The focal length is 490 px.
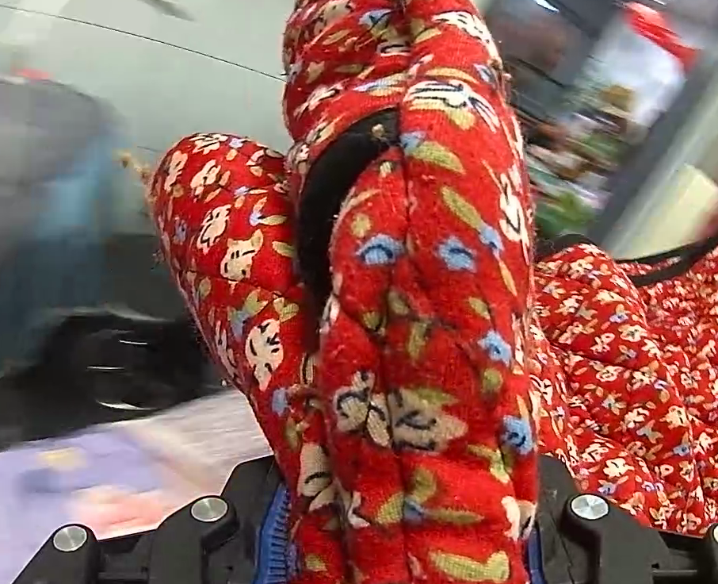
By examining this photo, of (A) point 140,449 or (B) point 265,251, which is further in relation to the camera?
(A) point 140,449

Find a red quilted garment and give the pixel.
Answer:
(420, 231)

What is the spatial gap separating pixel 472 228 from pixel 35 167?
0.90m

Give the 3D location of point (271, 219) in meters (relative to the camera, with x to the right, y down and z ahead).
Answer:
(-0.018, -0.015, 0.097)

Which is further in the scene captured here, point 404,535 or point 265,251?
point 265,251

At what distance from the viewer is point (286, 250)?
9.3 centimetres

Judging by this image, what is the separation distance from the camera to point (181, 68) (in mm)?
1130

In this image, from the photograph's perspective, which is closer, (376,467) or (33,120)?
(376,467)

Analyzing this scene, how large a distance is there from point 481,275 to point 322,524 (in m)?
0.05

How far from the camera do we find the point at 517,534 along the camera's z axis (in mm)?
66

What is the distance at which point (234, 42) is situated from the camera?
112.2cm

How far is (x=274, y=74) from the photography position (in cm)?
119.9

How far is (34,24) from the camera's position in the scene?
91.9 centimetres

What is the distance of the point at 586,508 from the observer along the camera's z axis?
0.243 feet

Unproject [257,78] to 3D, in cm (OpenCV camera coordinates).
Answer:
(-28.1, -56.6, 119.7)

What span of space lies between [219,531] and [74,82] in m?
1.38

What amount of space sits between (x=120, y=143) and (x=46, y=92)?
0.31 metres

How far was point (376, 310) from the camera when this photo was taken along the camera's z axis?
0.07 m
